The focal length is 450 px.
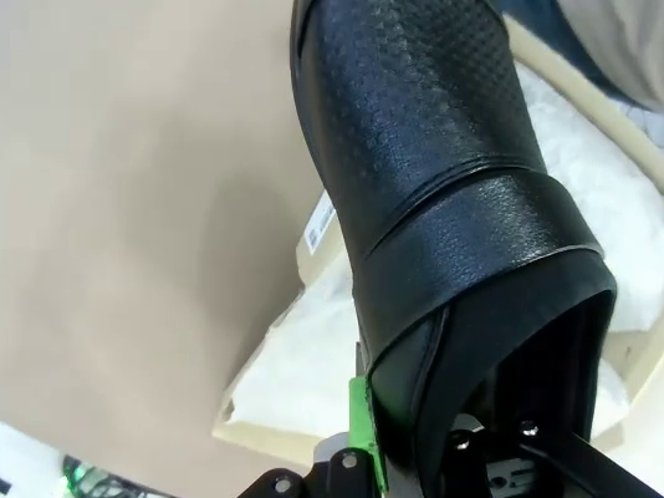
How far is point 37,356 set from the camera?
0.401 m

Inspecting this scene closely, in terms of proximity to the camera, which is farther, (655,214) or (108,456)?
(108,456)

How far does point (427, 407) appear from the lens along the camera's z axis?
0.095m

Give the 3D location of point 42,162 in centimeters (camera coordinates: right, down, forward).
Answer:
(-26.0, -8.0, 34.3)

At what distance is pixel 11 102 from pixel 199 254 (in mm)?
233

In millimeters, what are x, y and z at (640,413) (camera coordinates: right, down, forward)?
(402, 211, 460)

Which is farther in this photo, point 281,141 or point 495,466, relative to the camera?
point 281,141

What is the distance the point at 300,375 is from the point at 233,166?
0.177 metres

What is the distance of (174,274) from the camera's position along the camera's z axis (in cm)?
38.7

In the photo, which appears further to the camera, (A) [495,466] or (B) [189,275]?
(B) [189,275]

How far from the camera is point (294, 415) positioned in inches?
15.40

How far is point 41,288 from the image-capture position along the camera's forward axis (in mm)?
379

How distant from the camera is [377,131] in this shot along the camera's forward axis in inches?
4.54

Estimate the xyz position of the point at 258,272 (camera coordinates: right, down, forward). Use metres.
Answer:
(-0.066, 0.020, 0.393)

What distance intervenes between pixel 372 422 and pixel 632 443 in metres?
0.545

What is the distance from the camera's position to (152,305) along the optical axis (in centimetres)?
39.5

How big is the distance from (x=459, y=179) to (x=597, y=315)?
0.175 ft

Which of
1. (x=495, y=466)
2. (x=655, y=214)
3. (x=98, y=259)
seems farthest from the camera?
(x=98, y=259)

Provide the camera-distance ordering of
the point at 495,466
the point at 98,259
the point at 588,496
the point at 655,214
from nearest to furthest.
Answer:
the point at 588,496 < the point at 495,466 < the point at 655,214 < the point at 98,259

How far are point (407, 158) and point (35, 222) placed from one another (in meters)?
0.388

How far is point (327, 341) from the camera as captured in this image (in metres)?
0.306

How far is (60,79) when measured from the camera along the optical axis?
12.68 inches

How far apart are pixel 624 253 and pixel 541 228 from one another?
0.281 meters
